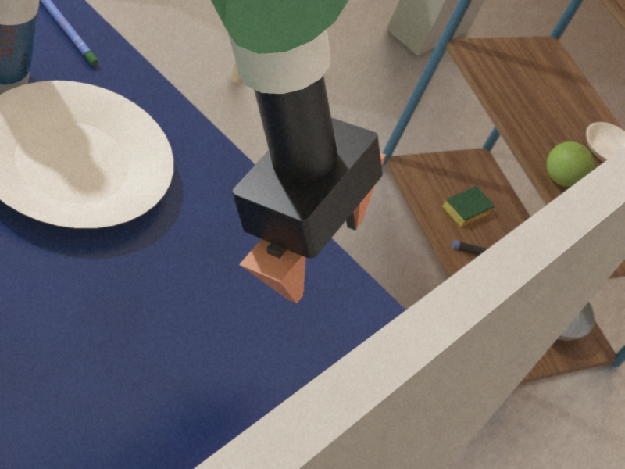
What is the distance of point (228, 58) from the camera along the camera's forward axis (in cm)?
209.3

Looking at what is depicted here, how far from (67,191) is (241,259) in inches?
5.71

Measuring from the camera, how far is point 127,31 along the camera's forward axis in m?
2.052

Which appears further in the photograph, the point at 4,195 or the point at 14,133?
the point at 14,133

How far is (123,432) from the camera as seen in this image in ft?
2.269

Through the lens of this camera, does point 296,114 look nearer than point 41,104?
Yes

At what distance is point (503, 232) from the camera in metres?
1.991

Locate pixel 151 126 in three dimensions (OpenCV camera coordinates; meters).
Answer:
(-0.135, -0.090, 0.860)

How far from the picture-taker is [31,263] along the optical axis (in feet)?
2.480

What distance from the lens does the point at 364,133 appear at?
0.639 metres

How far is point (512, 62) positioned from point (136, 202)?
1.164 m

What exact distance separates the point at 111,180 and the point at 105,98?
0.083 m

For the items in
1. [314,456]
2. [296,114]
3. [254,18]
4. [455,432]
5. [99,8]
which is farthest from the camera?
[99,8]

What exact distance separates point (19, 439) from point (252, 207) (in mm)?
219

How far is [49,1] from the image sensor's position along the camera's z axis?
36.76 inches

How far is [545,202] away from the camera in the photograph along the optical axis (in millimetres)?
1623

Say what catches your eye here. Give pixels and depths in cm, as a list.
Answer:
- plate [80, 155]: 83.2 cm

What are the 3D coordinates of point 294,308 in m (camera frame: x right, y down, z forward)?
(-0.014, 0.058, 0.803)
